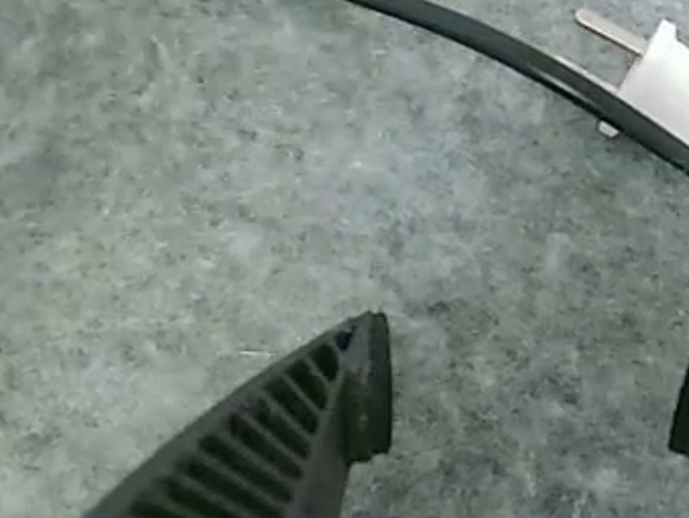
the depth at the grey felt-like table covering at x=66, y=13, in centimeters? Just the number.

19.3

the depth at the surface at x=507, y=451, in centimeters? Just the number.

16.3

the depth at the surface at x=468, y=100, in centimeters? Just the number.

18.8

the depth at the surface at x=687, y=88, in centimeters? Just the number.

17.1

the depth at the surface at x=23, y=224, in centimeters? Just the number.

17.6

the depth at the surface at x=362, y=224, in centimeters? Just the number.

17.8

